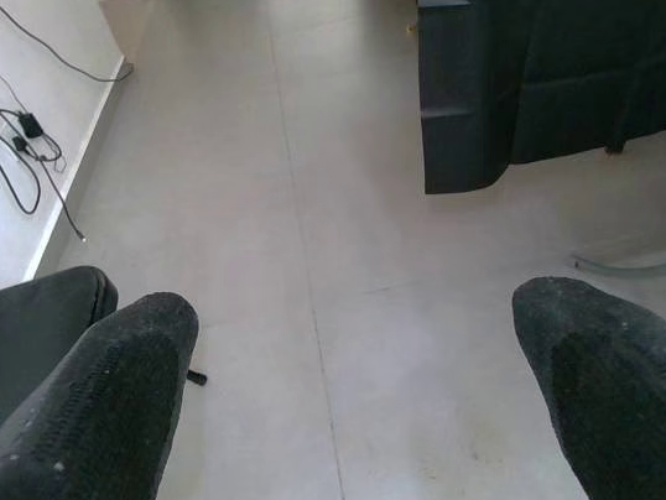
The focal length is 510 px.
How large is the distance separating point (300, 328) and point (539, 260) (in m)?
0.525

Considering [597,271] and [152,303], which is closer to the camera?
[152,303]

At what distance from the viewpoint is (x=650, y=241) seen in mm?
1071

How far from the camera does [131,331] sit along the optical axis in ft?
0.263

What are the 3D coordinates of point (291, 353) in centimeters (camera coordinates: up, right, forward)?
(-20.8, -8.3, 101.7)

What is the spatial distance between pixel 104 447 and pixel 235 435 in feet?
3.018

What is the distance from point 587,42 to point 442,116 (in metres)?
0.294

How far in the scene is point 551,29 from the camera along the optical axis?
35.79 inches

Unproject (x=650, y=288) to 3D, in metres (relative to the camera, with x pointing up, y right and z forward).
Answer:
(-0.073, 0.596, 0.962)

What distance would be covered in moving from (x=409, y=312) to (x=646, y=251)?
1.659 ft

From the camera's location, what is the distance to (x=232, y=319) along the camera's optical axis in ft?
3.610

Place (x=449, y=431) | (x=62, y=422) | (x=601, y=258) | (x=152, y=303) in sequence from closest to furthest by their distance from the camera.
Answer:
(x=62, y=422) → (x=152, y=303) → (x=449, y=431) → (x=601, y=258)

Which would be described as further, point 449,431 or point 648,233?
point 648,233

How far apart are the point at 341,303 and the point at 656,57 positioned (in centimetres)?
78.9

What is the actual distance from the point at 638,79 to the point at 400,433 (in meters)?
0.844

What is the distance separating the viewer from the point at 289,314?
1.085 m

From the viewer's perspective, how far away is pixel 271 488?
2.791ft

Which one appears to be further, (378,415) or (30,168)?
(30,168)

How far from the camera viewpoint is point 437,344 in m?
0.980

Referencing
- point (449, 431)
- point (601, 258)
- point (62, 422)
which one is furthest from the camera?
point (601, 258)

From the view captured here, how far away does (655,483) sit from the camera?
0.065 m

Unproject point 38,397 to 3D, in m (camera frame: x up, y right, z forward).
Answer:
(-0.020, -0.039, 0.066)

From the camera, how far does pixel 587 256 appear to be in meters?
1.071
